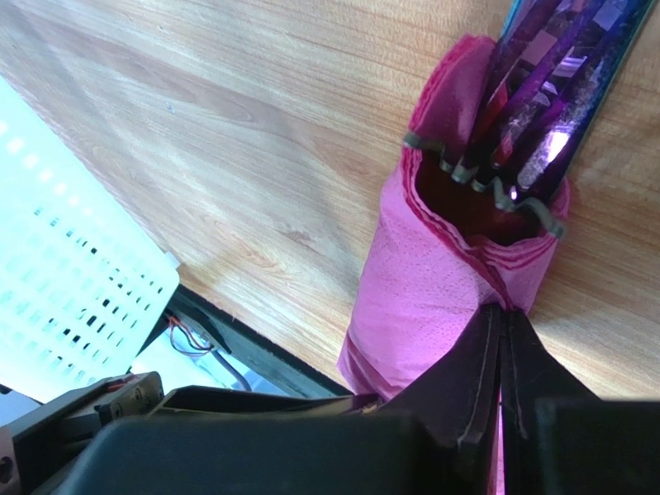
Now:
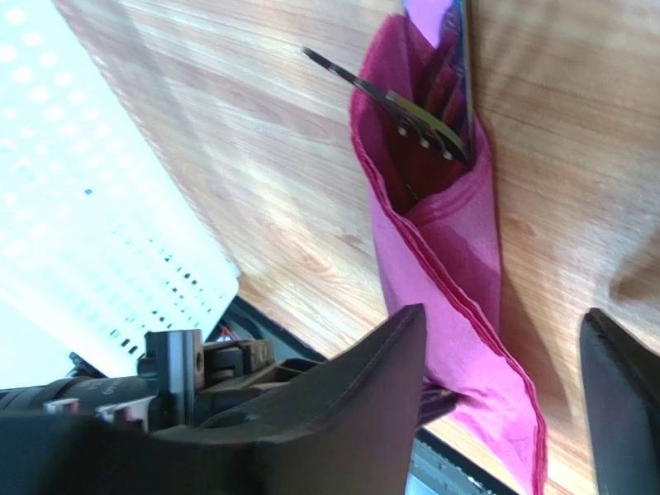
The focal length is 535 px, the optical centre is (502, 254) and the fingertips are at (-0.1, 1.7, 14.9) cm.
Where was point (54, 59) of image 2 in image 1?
out of view
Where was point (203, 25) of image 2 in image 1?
out of view
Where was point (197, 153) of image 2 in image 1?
[107, 135]
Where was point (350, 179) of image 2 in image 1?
[289, 171]
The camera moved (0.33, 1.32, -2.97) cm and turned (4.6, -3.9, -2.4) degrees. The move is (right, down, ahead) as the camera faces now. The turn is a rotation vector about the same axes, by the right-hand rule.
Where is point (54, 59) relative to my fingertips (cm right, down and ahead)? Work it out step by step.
Match in image 1: out of view, so can't triangulate
Depth ≈ 25.8 cm
Right of the camera ≈ -21.9 cm
Down from the camera ≈ -9.5 cm
Offset = (right, down, depth) - fingertips = (-21.9, -9.5, 25.8) - (-0.1, 1.7, 14.9) = (-21.8, -11.2, 10.9) cm
Would closing now pinch that exact spot? no
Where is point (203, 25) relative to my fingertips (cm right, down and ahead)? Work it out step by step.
Match in image 1: out of view, so can't triangulate
Depth ≈ 18.9 cm
Right of the camera ≈ -10.7 cm
Down from the camera ≈ -8.2 cm
Offset = (right, down, depth) - fingertips = (-10.7, -8.2, 18.9) - (-0.1, 1.7, 14.9) = (-10.6, -9.9, 4.0) cm
Would closing now pinch that exact spot? no
